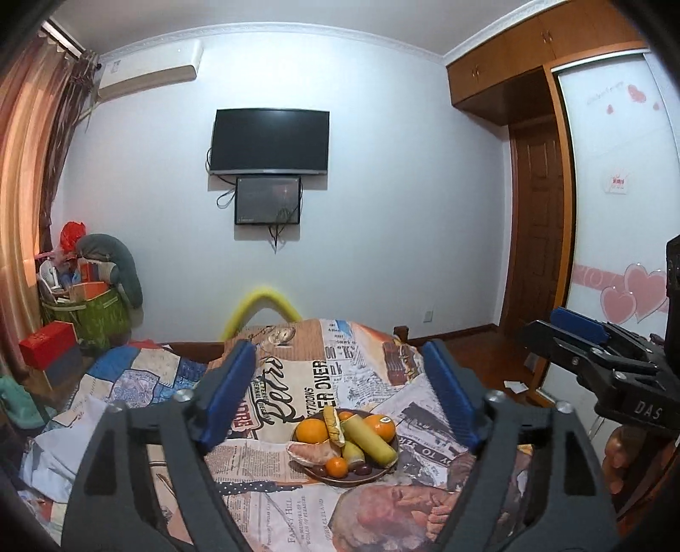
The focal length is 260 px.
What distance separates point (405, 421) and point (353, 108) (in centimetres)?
181.2

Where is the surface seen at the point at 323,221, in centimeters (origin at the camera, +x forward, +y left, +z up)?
(165.3, 11.4, 33.3)

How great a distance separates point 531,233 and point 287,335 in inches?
83.95

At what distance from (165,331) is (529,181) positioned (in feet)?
10.231

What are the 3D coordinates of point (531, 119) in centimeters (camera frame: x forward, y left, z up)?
(152.7, -166.9, 135.3)

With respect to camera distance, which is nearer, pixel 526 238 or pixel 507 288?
pixel 526 238

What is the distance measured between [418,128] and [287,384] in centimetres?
190.6

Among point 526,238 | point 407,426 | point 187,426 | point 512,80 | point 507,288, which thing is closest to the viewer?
point 187,426

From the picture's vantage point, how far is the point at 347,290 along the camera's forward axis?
1.791 metres

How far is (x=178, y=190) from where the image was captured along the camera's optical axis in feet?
4.452

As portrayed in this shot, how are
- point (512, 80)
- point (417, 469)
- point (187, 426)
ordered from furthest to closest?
point (512, 80) → point (417, 469) → point (187, 426)

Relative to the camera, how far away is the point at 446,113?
1.739 m

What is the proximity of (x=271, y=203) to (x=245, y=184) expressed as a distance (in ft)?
0.640

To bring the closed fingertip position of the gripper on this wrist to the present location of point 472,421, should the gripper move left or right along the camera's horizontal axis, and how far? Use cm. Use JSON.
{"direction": "right", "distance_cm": 4.1}

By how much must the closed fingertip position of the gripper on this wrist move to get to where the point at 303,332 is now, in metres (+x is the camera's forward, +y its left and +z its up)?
(0.716, 0.125, -0.161)

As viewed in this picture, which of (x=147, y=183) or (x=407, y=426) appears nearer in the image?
(x=407, y=426)

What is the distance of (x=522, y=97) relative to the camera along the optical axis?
1.232 metres

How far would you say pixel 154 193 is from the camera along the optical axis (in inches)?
51.56

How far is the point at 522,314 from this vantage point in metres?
1.923

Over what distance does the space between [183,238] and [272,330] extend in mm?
1023

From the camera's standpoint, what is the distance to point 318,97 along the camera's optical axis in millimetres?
1474

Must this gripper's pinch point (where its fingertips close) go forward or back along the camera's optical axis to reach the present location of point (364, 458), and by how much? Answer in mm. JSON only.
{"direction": "forward", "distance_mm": 221}

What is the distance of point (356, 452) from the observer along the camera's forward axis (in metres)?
0.358

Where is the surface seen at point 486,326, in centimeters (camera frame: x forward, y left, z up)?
(227.6, -144.4, -52.2)

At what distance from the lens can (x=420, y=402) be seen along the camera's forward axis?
53.9 centimetres

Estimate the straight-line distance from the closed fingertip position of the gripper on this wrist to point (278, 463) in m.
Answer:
0.374

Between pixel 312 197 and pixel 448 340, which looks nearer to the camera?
pixel 312 197
